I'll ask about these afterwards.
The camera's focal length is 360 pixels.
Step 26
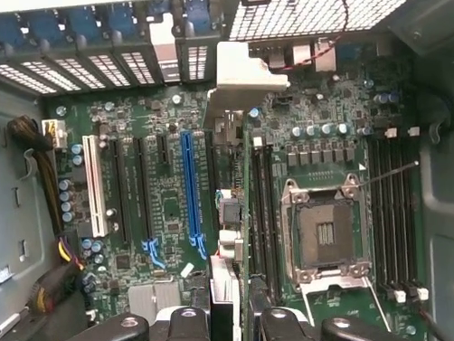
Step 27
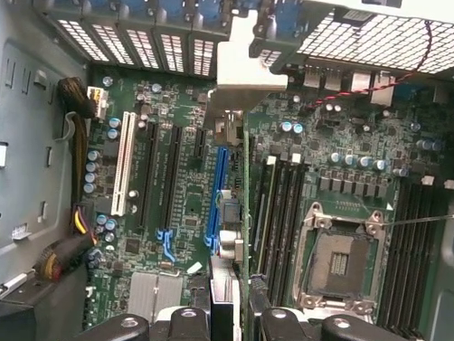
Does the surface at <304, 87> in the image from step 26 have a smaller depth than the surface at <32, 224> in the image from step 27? No.
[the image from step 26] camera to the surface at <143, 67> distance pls 24.8 cm.
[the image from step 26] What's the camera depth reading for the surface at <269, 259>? 31.6 cm.
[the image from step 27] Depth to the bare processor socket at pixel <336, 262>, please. 31.7 cm.
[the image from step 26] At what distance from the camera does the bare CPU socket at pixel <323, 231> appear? 32.2 cm.
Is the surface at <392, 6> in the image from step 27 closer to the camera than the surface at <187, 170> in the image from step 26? Yes.
